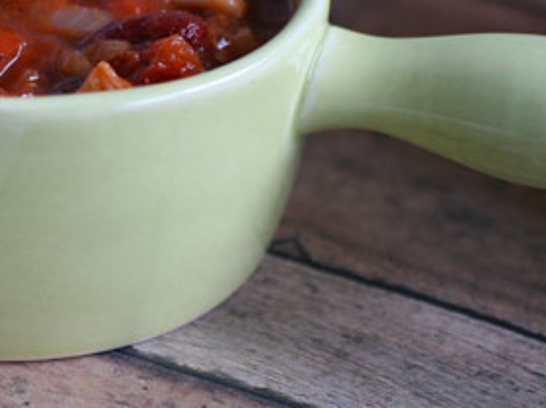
Euclidean the red kidney bean seen at (156, 28)–the spot at (182, 144): 2.7 cm.
the red kidney bean seen at (156, 28) distance from lens: 36.0 cm.
the spot at (290, 109) depth (from camera): 35.6 cm.
d(the spot at (290, 109), the spot at (97, 44)): 3.4 cm.
distance camera to the spot at (97, 44): 36.1 cm.
